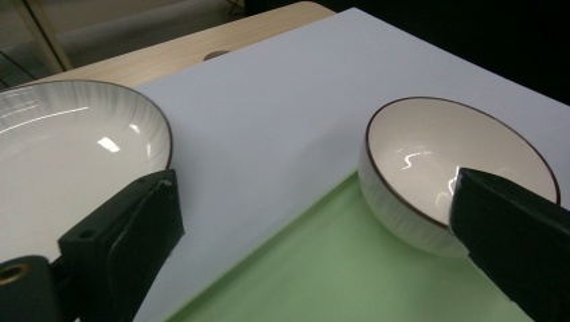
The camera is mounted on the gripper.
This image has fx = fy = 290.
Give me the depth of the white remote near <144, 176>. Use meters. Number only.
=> Not visible
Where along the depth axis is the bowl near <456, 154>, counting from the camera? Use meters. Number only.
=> 0.224
